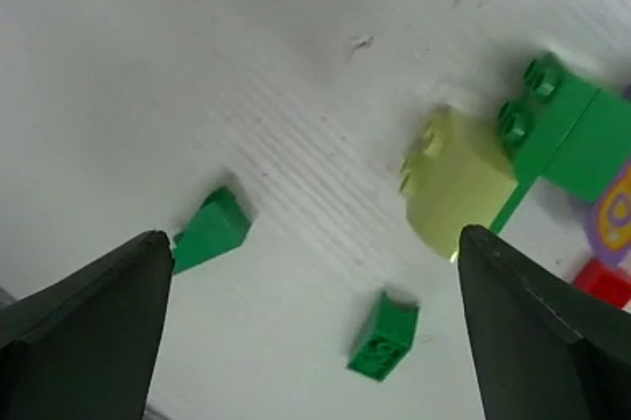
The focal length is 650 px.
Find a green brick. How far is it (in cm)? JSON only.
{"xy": [386, 337], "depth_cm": 24.0}
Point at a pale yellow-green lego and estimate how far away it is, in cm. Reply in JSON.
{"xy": [458, 174], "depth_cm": 18.9}
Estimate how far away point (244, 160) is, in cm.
23.9
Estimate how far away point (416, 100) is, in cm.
22.3
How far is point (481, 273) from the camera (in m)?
0.124
